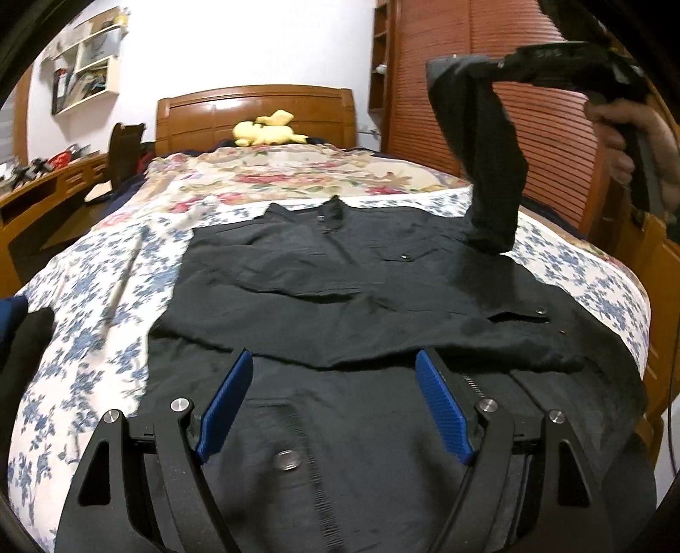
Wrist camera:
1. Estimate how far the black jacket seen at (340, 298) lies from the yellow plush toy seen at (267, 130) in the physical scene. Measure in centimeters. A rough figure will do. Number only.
150
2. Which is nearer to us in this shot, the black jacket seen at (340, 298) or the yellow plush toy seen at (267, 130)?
black jacket
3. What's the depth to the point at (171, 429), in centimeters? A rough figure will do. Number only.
6
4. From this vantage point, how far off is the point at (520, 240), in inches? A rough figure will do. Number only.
19
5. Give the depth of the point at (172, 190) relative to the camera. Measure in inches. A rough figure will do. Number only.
29
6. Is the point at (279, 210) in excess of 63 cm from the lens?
nope
